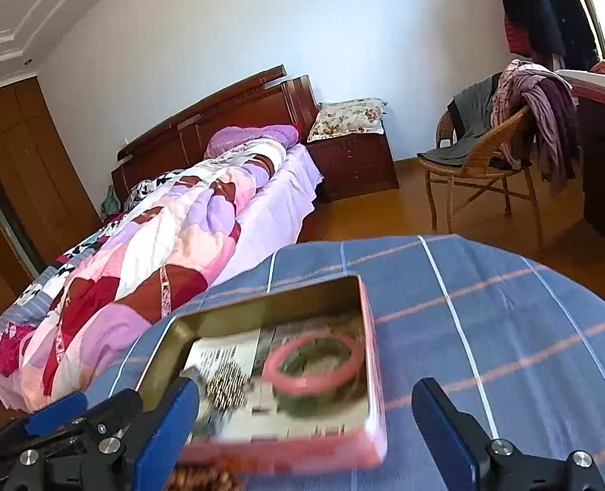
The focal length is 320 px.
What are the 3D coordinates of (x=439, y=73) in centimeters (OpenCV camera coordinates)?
(97.4, -129.5, 188.8)

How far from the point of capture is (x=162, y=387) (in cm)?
24.7

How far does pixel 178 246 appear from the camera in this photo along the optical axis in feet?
2.66

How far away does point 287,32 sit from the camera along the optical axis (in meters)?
1.96

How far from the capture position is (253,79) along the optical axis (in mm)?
2079

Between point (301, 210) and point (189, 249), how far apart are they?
916 millimetres

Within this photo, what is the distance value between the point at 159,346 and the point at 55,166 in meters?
3.61

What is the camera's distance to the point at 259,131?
194.0cm

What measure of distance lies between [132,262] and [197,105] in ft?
6.12

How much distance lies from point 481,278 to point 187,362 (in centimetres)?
29.7

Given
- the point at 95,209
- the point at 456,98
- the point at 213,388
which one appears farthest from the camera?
the point at 95,209

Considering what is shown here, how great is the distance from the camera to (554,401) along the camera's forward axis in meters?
0.13

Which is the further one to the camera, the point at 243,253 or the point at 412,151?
the point at 412,151

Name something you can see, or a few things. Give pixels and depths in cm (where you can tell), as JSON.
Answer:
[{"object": "pink bangle", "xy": [313, 363]}, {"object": "pink metal tin", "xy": [377, 420], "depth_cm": 14.5}, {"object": "silver bead chain", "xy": [227, 383]}, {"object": "wicker chair", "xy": [480, 169], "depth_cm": 93.3}, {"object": "green bracelet", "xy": [327, 396]}]

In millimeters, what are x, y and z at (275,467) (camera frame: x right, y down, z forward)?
(-17, 136, 159)

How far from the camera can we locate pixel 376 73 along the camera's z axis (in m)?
2.00

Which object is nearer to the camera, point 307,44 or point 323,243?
point 323,243

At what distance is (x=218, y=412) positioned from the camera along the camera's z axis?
0.23 m
